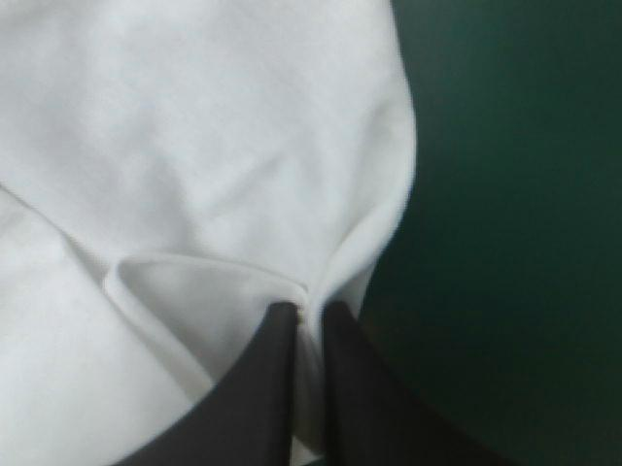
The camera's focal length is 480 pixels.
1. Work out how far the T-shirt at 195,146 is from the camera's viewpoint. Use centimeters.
About 10.9 cm.
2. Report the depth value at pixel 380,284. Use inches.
About 4.9 in.
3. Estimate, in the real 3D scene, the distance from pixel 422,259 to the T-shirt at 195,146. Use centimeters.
About 6.2 cm.
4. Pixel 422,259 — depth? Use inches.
About 4.8 in.
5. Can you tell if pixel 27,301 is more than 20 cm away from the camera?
No.
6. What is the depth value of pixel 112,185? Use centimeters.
About 11.1 cm.
